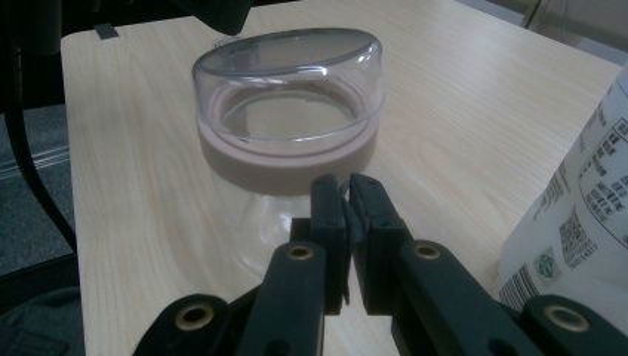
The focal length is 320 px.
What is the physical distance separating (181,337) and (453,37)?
19.44 inches

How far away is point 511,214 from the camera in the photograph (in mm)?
224

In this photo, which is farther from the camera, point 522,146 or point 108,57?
point 108,57

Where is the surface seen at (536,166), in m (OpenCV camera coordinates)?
(0.182, -0.009, 0.260)

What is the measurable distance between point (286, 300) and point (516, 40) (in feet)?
1.723

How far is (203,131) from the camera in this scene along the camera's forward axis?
0.429ft

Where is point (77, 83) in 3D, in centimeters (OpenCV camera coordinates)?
(-23.8, -9.5, 32.3)

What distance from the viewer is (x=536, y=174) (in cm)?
25.4

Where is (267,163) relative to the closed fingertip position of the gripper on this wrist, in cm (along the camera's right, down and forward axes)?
(-2.5, -1.1, 0.2)

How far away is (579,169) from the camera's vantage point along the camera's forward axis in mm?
123

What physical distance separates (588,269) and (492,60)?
358 mm

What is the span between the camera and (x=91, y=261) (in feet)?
0.615

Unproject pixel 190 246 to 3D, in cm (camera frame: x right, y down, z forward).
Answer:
(-7.5, 4.2, 19.7)

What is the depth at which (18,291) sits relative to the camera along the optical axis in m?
0.352

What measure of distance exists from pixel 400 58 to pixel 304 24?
0.151 m

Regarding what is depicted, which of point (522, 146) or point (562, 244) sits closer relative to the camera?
point (562, 244)

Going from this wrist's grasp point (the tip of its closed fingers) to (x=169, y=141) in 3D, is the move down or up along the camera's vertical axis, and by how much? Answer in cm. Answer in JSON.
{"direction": "up", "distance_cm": 3.7}

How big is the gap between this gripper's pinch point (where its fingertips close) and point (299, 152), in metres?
0.021

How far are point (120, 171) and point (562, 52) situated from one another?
1.736ft

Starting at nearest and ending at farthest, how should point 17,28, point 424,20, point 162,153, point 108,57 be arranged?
point 17,28 → point 162,153 → point 108,57 → point 424,20

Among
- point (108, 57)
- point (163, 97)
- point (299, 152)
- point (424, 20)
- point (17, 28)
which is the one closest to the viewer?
point (299, 152)

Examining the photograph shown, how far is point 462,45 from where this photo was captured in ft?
1.393

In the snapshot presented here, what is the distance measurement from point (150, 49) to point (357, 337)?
1.264 feet

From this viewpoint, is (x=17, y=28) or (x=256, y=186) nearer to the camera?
(x=256, y=186)

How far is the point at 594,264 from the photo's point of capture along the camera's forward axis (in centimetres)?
10.8

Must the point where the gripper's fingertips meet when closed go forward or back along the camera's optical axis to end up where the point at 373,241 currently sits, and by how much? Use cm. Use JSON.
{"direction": "back", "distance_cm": 3.7}

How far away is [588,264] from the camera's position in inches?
4.34
